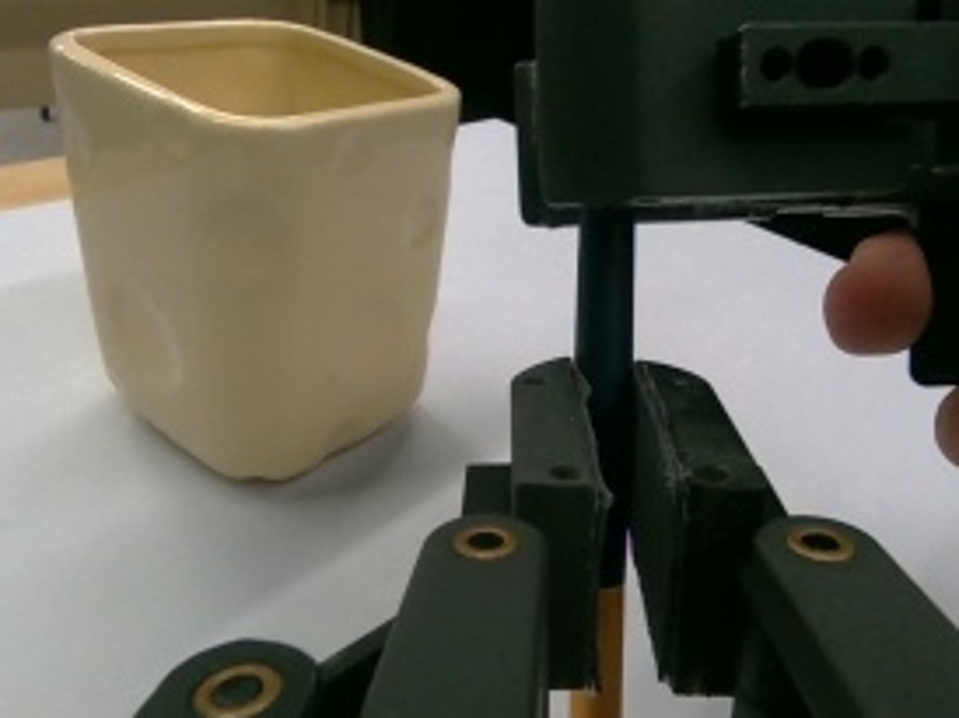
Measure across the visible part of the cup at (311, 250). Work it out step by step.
Actual size: about 9.9 cm
Endpoints: (82, 250), (439, 250)
Size in the image = 439 - 82 = 357 px
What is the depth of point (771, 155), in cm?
8.8
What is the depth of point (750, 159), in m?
0.087
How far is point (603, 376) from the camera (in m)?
0.093
